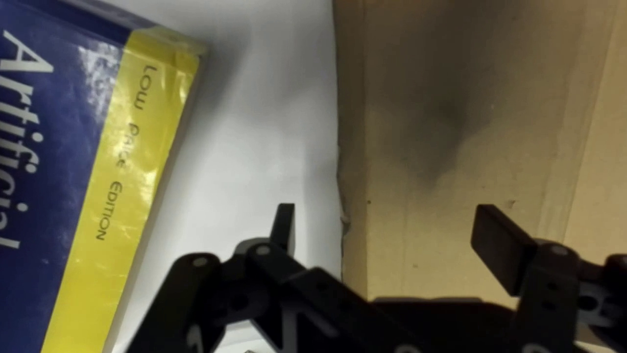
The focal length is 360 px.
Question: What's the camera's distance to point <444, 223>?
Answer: 0.216 metres

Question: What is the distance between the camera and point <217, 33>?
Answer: 0.168 metres

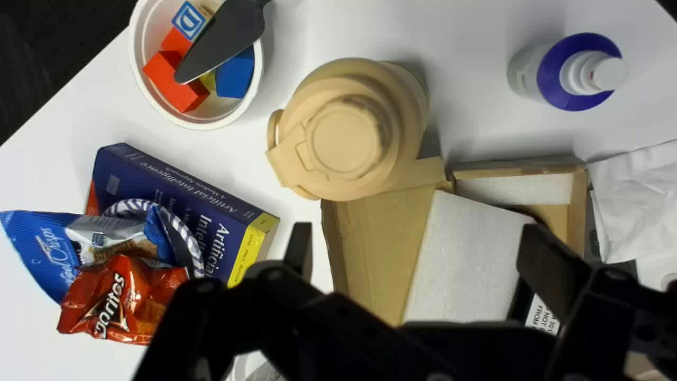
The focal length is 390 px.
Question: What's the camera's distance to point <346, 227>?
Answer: 0.451 metres

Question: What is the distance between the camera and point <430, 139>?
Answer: 0.423 metres

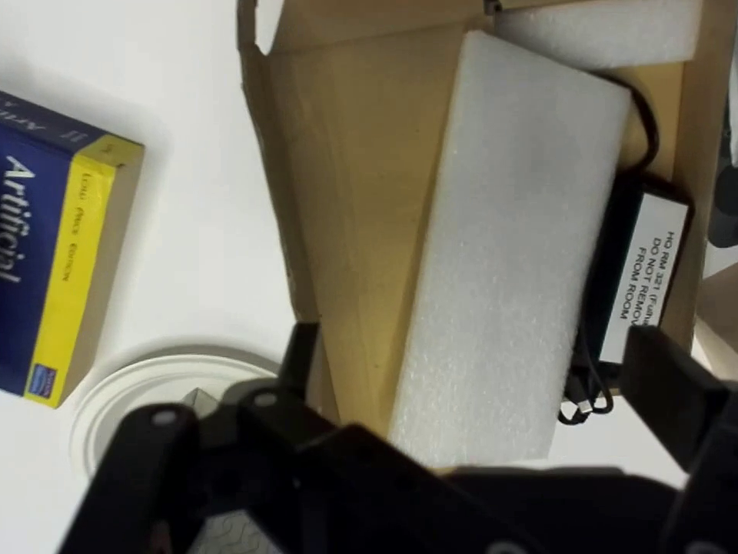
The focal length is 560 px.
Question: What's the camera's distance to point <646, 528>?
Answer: 0.084 metres

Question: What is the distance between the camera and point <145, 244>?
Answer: 0.388 metres

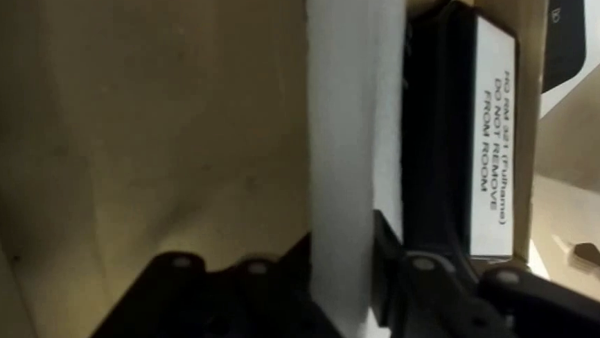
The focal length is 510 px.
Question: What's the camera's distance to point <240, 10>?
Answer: 0.194 metres

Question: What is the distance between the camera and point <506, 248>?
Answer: 0.239 metres

